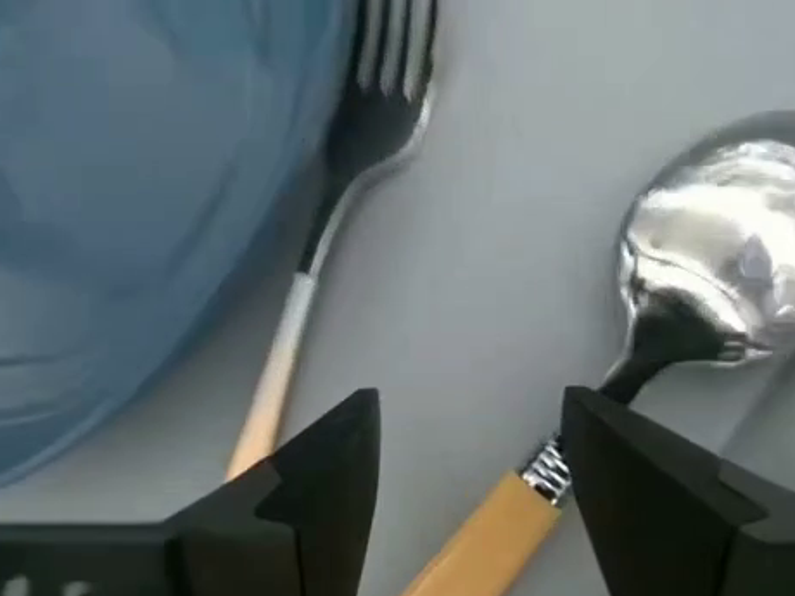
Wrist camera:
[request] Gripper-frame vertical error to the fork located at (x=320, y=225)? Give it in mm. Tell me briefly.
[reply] Moving 25 mm up aligns it.
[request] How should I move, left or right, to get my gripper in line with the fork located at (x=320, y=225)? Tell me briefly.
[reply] Left, no doubt.
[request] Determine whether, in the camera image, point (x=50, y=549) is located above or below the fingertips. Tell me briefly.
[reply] In the camera image, point (x=50, y=549) is below the fingertips.
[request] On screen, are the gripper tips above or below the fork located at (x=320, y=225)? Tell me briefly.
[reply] In the image, the gripper tips are below the fork located at (x=320, y=225).
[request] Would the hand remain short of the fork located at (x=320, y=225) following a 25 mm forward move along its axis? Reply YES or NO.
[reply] YES
